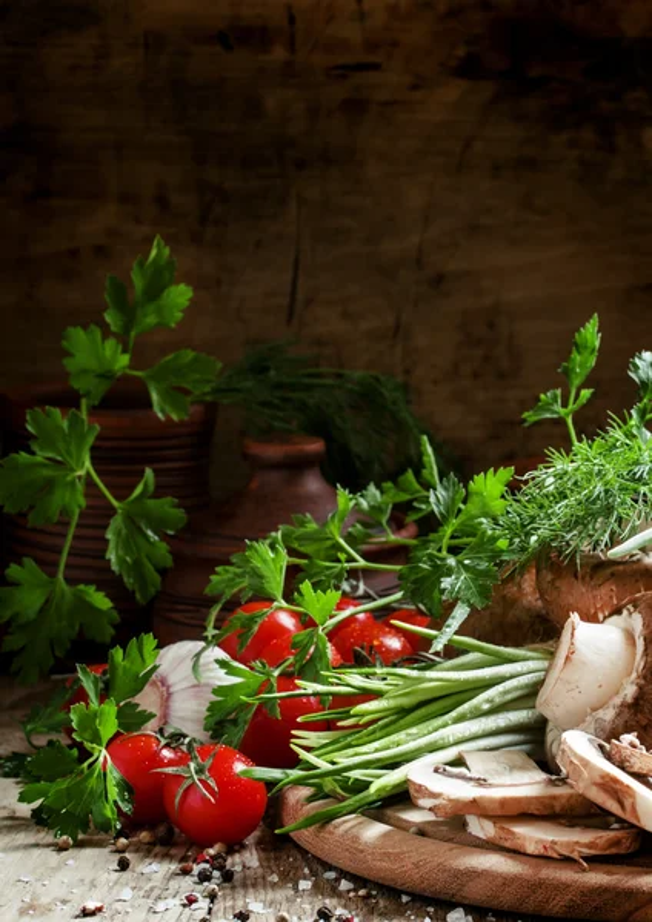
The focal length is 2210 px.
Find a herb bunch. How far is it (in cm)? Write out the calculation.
Position in the image: (343, 569)
Opposite edges: (208, 643), (509, 477)
Apparent size = √((509 − 208)² + (643 − 477)²) = 344 px
Real size ≈ 13.2 cm
Distance = focal length × real size ÷ apparent size = 2210 × 13.2 ÷ 344 = 84.8 cm
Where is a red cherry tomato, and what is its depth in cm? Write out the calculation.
Position in the image: (220, 802)
Opposite edges: (172, 824), (259, 781)
Apparent size = √((259 − 172)² + (824 − 781)²) = 97 px
Real size ≈ 3.3 cm
Distance = focal length × real size ÷ apparent size = 2210 × 3.3 ÷ 97 = 75.2 cm
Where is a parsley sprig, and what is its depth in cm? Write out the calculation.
Position in the image: (94, 729)
Opposite edges: (53, 830), (143, 635)
Apparent size = √((143 − 53)² + (830 − 635)²) = 215 px
Real size ≈ 7.6 cm
Distance = focal length × real size ÷ apparent size = 2210 × 7.6 ÷ 215 = 78.1 cm
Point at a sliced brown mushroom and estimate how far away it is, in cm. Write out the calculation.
Position in the image: (494, 787)
Opposite edges: (408, 781), (591, 802)
Apparent size = √((591 − 408)² + (802 − 781)²) = 184 px
Real size ≈ 6.1 cm
Distance = focal length × real size ÷ apparent size = 2210 × 6.1 ÷ 184 = 73.3 cm
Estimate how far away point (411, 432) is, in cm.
104.3
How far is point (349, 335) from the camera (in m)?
1.109
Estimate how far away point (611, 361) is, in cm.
112.5
